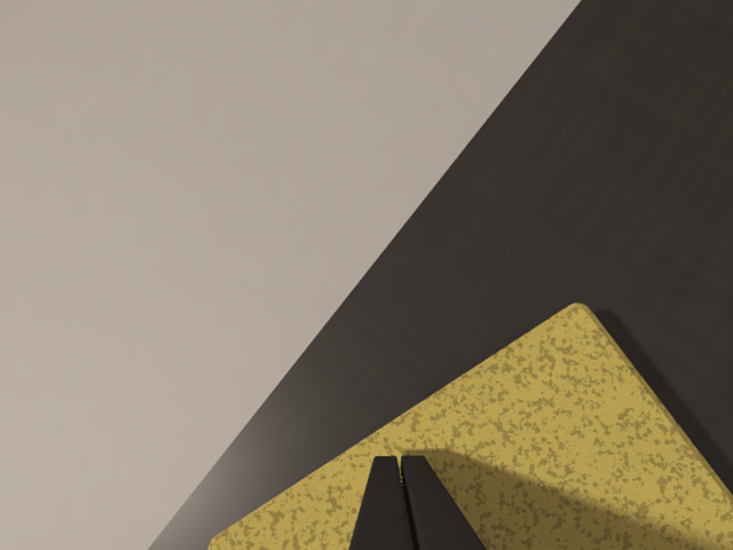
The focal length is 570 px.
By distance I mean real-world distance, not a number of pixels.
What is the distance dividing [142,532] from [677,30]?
228 millimetres

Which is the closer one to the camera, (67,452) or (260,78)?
(67,452)

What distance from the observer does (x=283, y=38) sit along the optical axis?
199mm

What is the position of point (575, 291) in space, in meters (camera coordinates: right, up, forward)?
(0.062, -0.005, 0.168)

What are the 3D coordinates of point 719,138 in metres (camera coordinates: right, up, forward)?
(0.110, 0.043, 0.177)

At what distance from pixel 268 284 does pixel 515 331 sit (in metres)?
0.076

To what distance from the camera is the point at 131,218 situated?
0.608 feet

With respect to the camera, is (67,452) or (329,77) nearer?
(67,452)

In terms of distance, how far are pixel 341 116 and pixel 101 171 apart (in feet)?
0.273

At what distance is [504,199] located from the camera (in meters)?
0.177

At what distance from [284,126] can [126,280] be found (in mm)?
72

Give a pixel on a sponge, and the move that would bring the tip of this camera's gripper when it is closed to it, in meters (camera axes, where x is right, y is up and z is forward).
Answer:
[527, 458], offset (0.031, -0.001, 0.006)

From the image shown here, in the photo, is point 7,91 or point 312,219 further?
point 7,91

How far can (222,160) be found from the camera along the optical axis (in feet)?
0.618

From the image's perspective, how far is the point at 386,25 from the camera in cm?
19.7

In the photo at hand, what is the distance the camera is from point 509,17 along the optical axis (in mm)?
194

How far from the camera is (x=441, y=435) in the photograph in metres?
0.135

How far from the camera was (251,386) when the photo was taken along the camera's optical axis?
0.168 meters
